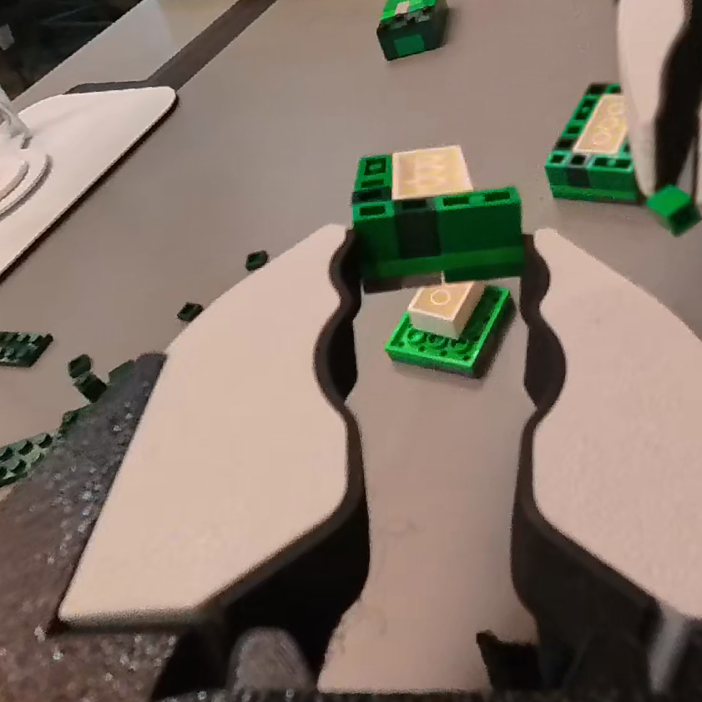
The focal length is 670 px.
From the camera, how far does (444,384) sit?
0.208 m

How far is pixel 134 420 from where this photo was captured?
0.289 feet

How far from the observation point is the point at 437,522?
0.181 meters

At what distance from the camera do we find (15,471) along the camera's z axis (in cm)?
25.8

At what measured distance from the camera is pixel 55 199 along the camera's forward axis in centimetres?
39.4

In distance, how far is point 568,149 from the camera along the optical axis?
226mm

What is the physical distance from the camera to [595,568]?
0.067 m

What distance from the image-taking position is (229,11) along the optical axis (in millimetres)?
515

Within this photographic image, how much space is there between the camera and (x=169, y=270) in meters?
0.309
